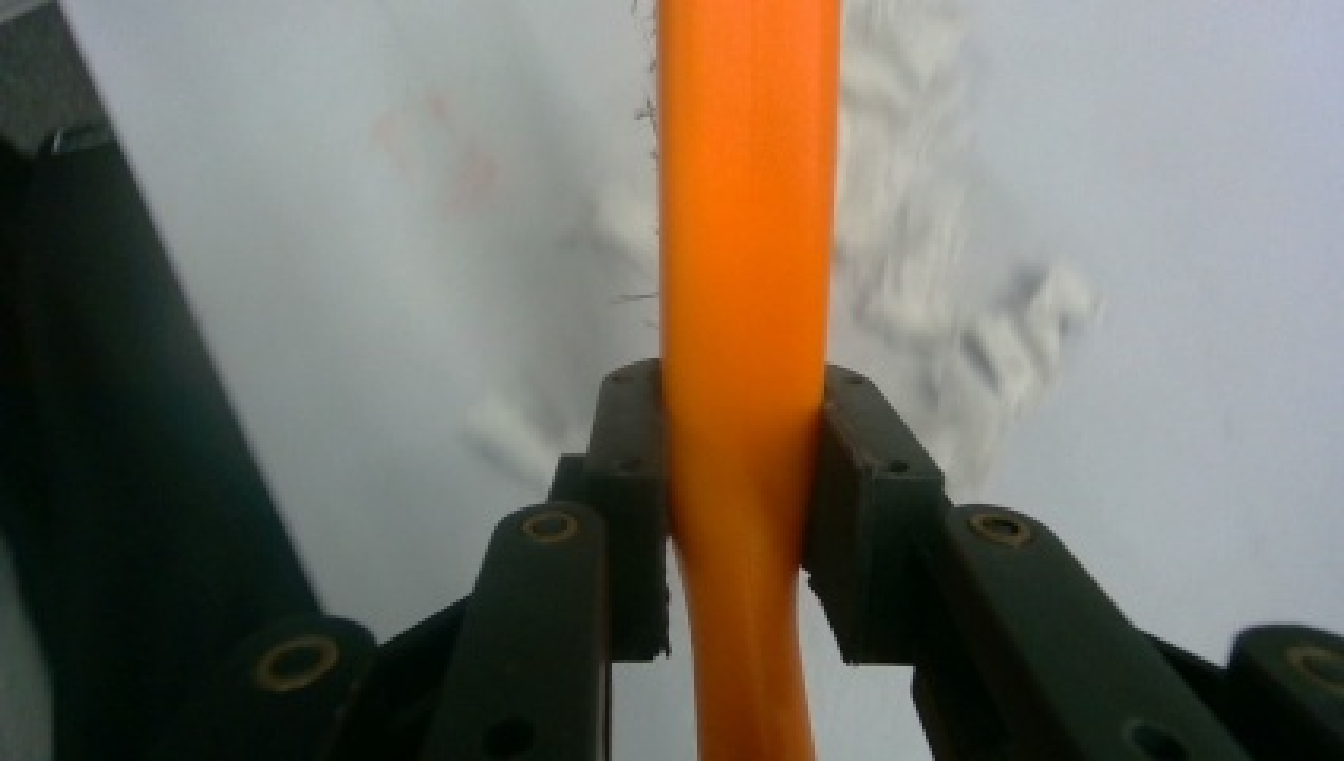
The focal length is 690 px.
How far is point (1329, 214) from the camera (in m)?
0.238
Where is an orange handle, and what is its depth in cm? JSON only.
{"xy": [749, 55], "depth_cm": 7.9}
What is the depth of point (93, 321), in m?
0.244
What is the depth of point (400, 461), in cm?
22.5
